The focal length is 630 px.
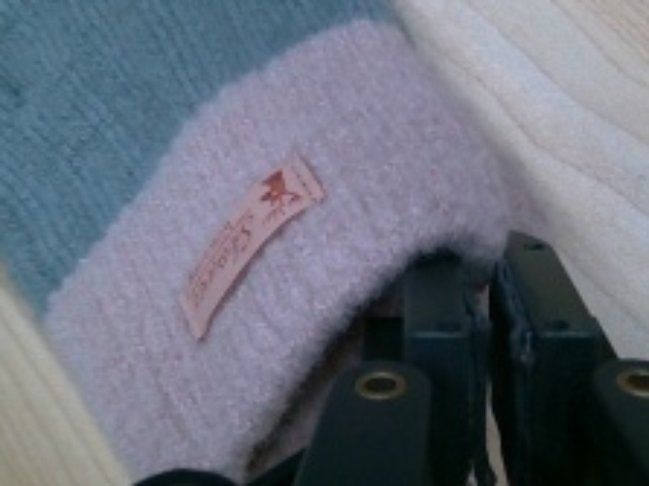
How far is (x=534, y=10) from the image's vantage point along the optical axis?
0.147 metres

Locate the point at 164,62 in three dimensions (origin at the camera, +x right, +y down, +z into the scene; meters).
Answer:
(-0.034, -0.039, 0.143)

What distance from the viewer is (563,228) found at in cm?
13.2

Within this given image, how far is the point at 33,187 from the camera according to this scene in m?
0.138

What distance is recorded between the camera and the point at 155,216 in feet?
0.416

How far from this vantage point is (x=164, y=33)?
14.7cm

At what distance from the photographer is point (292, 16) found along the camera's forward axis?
13.9cm

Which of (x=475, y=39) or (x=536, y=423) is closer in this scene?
(x=536, y=423)

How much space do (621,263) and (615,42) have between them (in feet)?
0.176

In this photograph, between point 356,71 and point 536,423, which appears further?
point 356,71

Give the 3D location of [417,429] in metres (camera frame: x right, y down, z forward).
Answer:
(0.009, 0.019, 0.062)

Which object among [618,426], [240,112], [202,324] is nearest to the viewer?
[618,426]

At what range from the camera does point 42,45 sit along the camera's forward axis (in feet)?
0.497

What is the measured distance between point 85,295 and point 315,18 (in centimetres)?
7.3

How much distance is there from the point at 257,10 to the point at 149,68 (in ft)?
0.087

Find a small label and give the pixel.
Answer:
(254, 243)

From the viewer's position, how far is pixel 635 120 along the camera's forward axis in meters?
0.135
